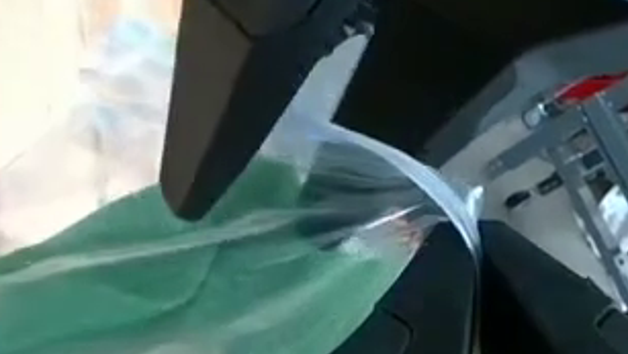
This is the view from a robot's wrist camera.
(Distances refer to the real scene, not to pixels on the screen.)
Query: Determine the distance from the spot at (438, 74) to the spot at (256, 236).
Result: 4.6 cm
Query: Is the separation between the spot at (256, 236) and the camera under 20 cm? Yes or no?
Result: Yes
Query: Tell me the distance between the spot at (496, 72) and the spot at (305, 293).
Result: 5.3 cm
